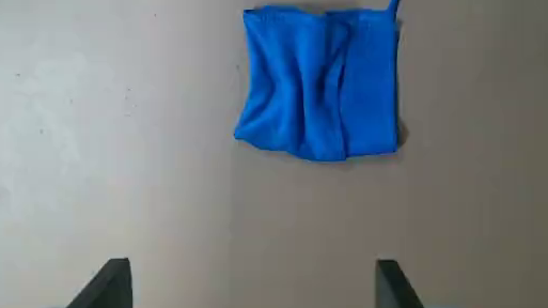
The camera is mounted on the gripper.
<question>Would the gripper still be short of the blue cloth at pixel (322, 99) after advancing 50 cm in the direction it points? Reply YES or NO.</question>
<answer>NO</answer>
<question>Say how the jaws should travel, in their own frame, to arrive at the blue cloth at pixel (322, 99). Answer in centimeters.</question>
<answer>5.0 cm to the right, 4.3 cm up, 25.7 cm forward</answer>
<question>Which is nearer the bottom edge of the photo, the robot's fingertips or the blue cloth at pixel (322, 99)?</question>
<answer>the robot's fingertips</answer>
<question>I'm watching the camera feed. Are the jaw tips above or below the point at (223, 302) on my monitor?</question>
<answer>above</answer>
